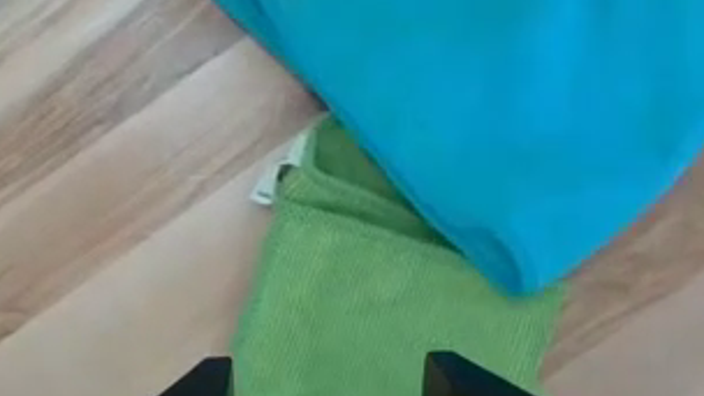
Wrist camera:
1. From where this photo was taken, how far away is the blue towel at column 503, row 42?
0.299 metres
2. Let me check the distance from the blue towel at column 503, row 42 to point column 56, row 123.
0.177 metres
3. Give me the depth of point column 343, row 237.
0.279 metres
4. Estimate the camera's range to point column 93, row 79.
0.295 metres
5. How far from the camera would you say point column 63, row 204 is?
0.290 metres
